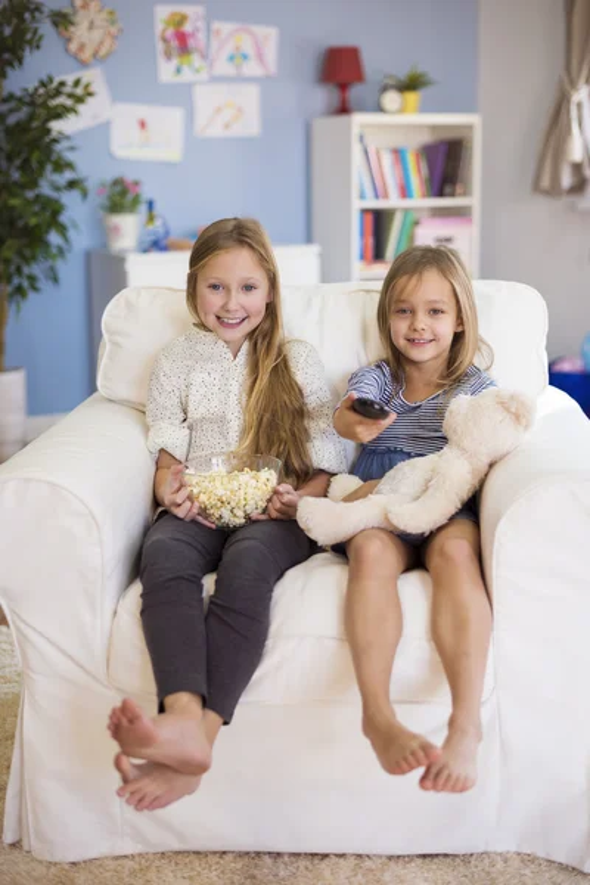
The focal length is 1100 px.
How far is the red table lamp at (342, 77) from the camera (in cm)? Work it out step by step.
Opposite edges: (342, 46), (342, 114)
True size ≈ 26.0 cm
Size in pixels = 114 - 46 = 68 px
Depth = focal length * true size / size in pixels = 1100 * 26.0 / 68 = 420.6 cm
